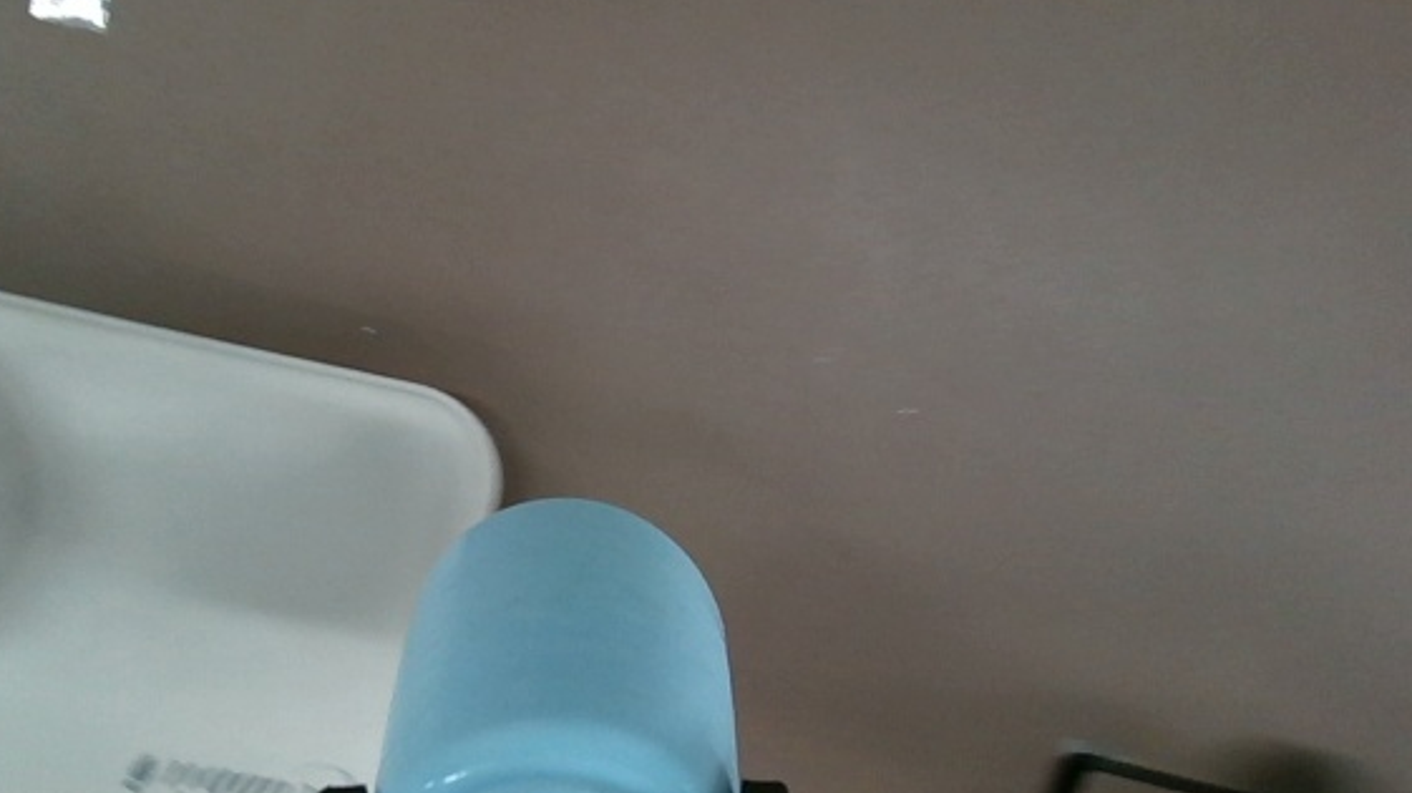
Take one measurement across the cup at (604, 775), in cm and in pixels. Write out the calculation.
Actual span ≈ 5.4 cm
Endpoints: (378, 775), (738, 775)
Span in pixels = 738 - 378 = 360 px
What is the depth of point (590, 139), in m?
0.339
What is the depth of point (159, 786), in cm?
37.5
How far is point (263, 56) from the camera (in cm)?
32.8
